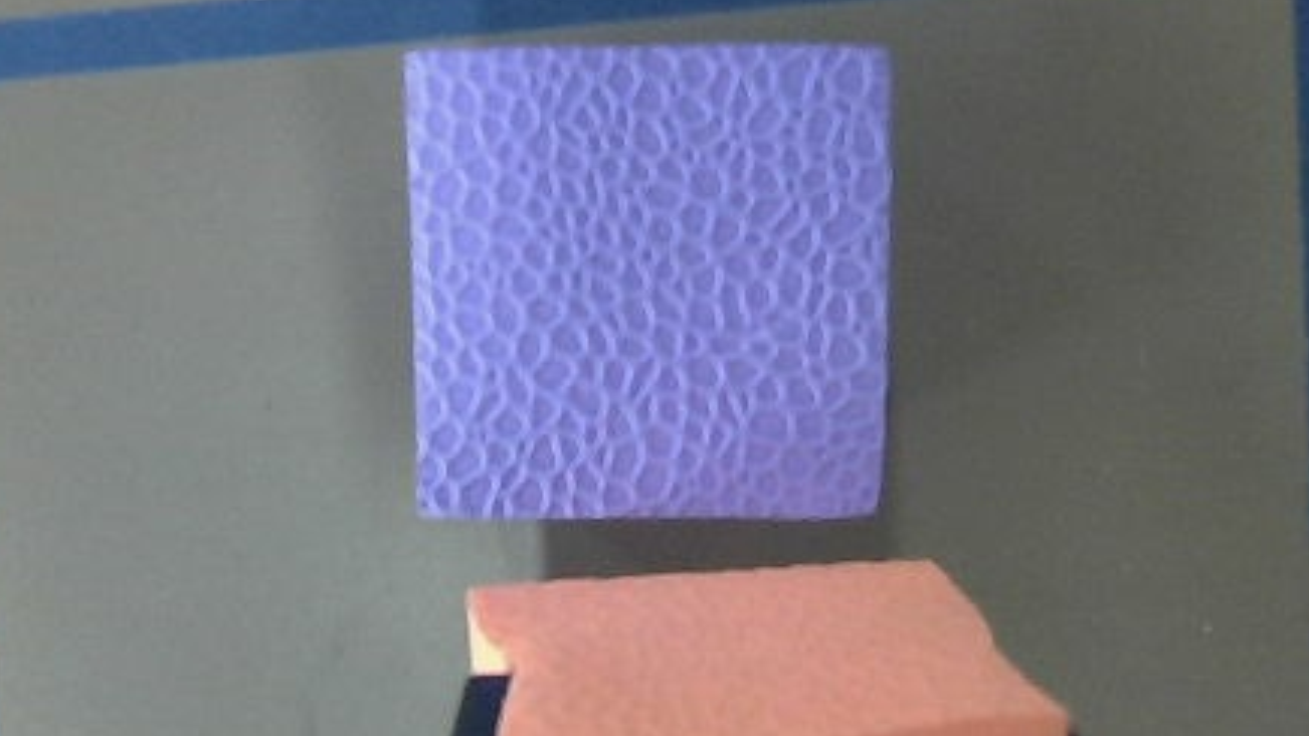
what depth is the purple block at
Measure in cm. around 15.8 centimetres
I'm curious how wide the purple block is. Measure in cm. around 5.3 centimetres
